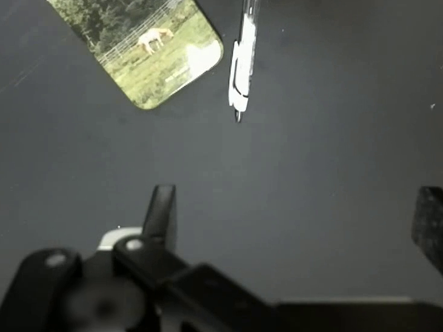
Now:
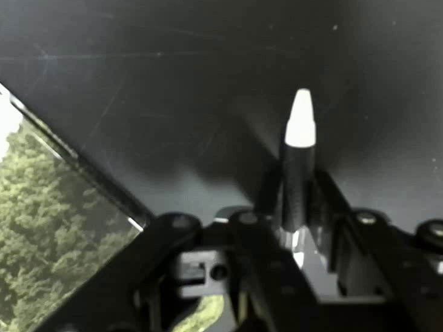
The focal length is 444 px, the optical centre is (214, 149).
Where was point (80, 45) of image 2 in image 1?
out of view
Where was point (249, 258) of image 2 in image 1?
on the gripper
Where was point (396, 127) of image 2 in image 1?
out of view
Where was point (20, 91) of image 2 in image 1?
out of view
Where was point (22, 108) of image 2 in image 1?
out of view
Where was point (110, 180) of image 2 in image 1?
out of view
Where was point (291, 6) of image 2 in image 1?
out of view
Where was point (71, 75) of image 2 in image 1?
out of view
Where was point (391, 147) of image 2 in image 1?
out of view
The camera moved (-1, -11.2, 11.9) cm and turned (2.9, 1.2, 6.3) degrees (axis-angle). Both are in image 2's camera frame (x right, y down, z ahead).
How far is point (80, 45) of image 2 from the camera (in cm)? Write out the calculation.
Same point in image 1: out of view, so can't triangulate
Depth by eye ≈ 14.4 cm
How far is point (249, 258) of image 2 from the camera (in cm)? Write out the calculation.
Same point in image 1: it moves with the camera, so can't triangulate
Depth by eye ≈ 10.6 cm
